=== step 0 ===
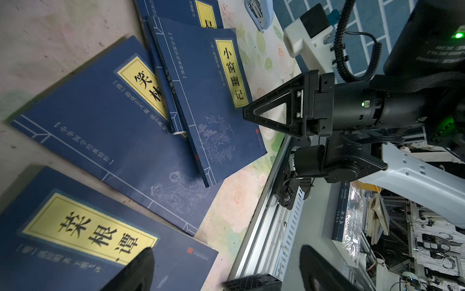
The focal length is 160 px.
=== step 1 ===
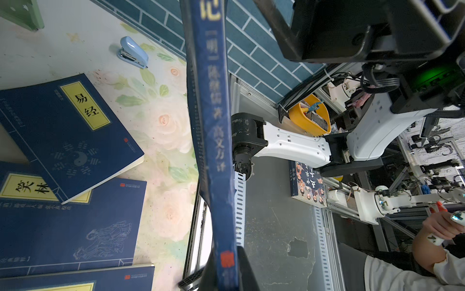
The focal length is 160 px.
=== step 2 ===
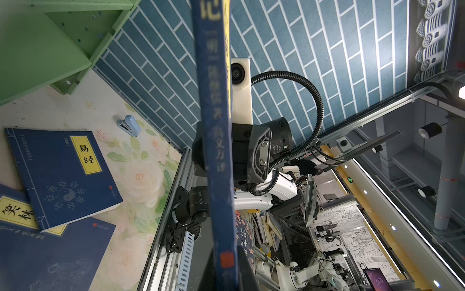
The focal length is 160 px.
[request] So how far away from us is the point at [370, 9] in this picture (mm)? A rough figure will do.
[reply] The camera is 452 mm from the point at [370, 9].
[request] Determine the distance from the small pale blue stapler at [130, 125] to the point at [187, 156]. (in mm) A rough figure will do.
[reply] Best guess: 274 mm.
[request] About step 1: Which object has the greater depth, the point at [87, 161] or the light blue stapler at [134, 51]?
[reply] The light blue stapler at [134, 51] is further.
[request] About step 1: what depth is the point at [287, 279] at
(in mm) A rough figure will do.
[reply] 438 mm or so.
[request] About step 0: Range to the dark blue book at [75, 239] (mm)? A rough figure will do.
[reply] It's roughly 133 mm from the lens.
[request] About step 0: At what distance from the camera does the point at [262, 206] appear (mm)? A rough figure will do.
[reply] It's roughly 304 mm from the lens.
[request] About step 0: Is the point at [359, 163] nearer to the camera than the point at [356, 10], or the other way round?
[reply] The closer one is the point at [359, 163].
